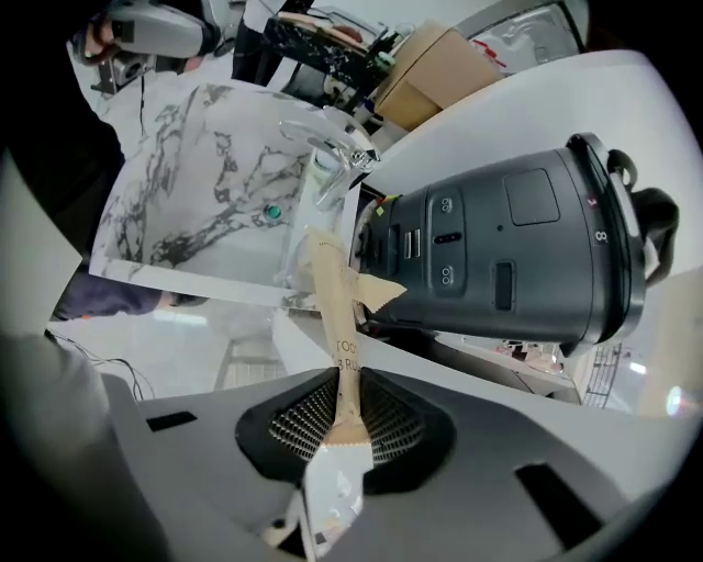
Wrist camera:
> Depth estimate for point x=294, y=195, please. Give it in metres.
0.423 m.
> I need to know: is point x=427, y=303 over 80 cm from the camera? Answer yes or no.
No.
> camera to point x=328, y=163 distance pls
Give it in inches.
12.4 in.
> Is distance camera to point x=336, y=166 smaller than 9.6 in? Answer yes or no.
No.
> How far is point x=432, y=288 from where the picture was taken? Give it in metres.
0.494 m.
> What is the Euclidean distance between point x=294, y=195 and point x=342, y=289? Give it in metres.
0.422 m.
